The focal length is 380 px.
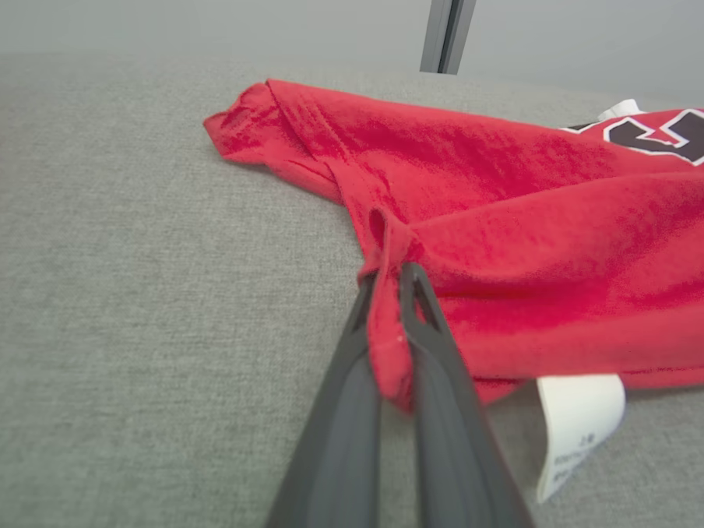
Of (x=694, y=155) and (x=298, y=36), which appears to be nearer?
(x=694, y=155)

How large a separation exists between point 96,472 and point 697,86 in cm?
89.5

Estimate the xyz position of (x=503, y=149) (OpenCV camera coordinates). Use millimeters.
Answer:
(67, -51, 161)

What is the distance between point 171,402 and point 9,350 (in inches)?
2.26

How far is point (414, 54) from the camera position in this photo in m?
0.568

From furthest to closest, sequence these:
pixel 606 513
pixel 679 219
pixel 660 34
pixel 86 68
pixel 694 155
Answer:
pixel 660 34
pixel 86 68
pixel 694 155
pixel 679 219
pixel 606 513

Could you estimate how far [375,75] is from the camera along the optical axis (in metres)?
0.294

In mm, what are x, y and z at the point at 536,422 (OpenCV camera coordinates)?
(59, 51, 117)

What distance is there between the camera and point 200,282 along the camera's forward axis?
14.9cm

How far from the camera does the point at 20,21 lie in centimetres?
55.3

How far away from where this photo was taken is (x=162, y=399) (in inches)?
4.81

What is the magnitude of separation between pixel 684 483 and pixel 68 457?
181mm

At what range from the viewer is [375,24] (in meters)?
0.539

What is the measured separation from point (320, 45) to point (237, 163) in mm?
457

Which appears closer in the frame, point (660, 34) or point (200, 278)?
point (200, 278)

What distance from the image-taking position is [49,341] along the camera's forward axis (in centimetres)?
13.4

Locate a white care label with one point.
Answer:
(574, 424)

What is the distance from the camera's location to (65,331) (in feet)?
0.448
